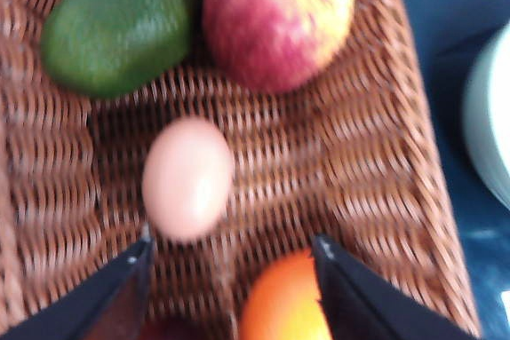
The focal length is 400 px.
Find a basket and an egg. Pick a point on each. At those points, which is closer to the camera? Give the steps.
Basket: at (337, 159), depth ≈ 22.6 cm
Egg: at (188, 164), depth ≈ 18.7 cm
Depths: 18.7 < 22.6
Answer: egg
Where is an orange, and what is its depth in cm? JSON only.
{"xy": [283, 328], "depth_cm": 16.8}
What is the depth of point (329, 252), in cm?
11.4
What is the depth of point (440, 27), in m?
0.264
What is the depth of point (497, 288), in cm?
24.4
